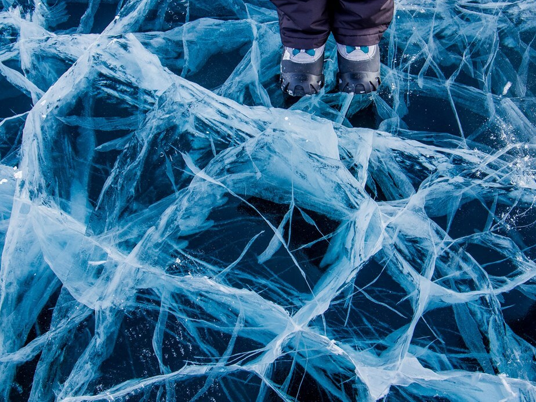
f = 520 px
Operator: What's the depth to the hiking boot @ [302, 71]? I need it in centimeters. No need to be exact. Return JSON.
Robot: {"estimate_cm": 147}
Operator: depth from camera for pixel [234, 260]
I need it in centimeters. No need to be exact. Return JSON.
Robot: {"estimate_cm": 129}
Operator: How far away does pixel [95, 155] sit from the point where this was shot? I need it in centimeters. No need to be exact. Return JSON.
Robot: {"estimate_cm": 141}
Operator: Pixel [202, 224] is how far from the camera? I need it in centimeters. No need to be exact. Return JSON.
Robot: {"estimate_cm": 133}
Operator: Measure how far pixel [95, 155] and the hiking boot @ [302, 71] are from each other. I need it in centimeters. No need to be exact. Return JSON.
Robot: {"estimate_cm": 61}
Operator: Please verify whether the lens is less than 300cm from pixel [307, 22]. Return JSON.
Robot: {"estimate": true}
